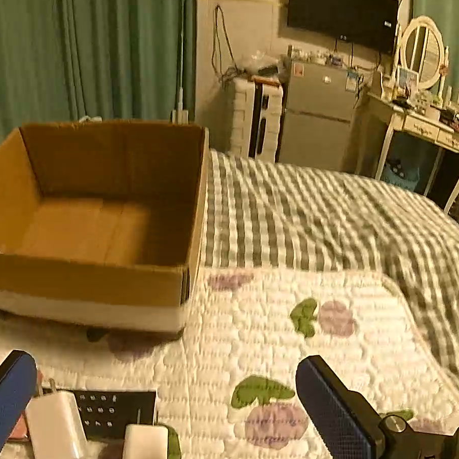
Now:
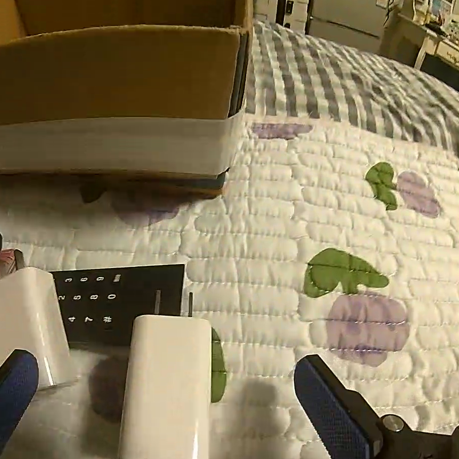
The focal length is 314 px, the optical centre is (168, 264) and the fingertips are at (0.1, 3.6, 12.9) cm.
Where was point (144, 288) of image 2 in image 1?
[131, 405]
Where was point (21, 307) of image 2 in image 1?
[55, 415]
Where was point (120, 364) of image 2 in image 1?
[117, 450]
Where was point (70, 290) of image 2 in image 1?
[84, 404]
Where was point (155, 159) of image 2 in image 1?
[137, 323]
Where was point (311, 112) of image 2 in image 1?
[255, 260]
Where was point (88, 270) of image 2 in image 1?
[95, 391]
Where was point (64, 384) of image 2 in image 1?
[82, 458]
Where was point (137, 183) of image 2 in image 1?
[125, 332]
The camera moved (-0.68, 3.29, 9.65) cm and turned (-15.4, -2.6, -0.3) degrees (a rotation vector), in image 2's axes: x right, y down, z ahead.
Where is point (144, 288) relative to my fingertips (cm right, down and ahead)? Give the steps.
In image 1: (131, 405)
Lens distortion: too large to triangulate
Depth by eye ≈ 13.9 cm
Right of the camera = (x − centre x) × depth ÷ focal length = (144 − 168) × 13.9 ÷ 314 = -1.1 cm
Down from the camera = (y − centre y) × depth ÷ focal length = (288 − 264) × 13.9 ÷ 314 = 1.1 cm
From the fingertips = (right, down, depth) − fingertips = (-1.1, 1.1, 13.9) − (0.1, 3.6, 12.9) = (-1.2, -2.5, 1.0) cm
Between the fingers? no
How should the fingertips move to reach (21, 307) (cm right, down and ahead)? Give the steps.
In image 1: (55, 415)
Lens distortion: too large to triangulate
Depth by eye ≈ 11.9 cm
Right of the camera ≈ -6.1 cm
Down from the camera ≈ 1.8 cm
From the fingertips = (right, down, depth) − fingertips = (-6.1, 1.8, 11.9) − (0.1, 3.6, 12.9) = (-6.2, -1.8, -1.0) cm
Between the fingers? no
